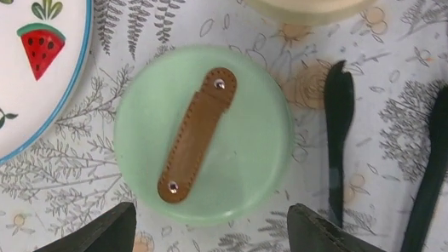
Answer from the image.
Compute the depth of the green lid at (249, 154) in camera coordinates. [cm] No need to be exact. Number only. 21
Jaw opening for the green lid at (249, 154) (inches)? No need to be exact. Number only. 4
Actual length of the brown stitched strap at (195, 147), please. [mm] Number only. 82
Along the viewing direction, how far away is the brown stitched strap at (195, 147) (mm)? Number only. 198
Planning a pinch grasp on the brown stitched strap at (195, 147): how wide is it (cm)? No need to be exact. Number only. 2
